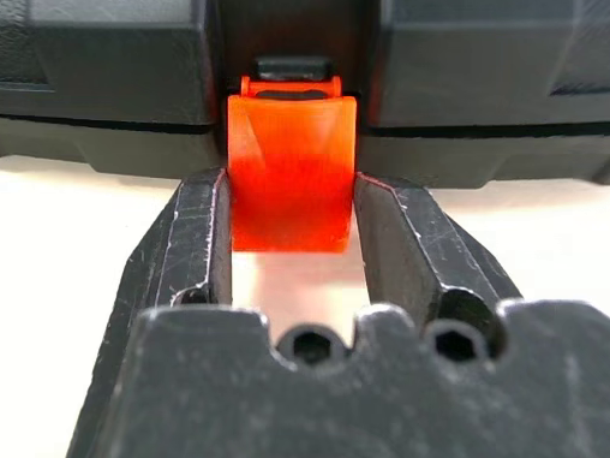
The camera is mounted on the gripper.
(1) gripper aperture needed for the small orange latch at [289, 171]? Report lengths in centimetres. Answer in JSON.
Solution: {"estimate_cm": 3}
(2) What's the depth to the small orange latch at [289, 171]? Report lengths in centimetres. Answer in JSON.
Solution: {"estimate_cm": 10}
